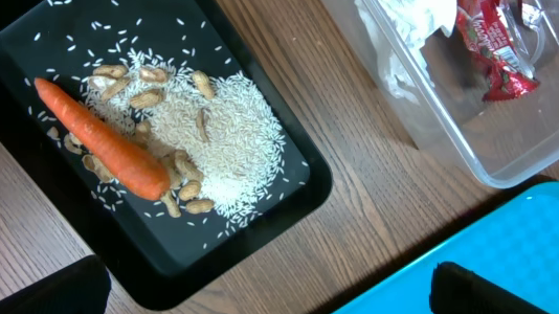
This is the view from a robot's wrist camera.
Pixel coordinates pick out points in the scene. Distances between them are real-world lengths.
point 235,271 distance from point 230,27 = 8.4 inches.
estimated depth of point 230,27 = 10.5 inches.
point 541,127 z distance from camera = 10.6 inches.
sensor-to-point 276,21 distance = 11.3 inches.
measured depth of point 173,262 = 12.1 inches.
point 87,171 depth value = 11.2 inches.
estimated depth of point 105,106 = 10.9 inches.
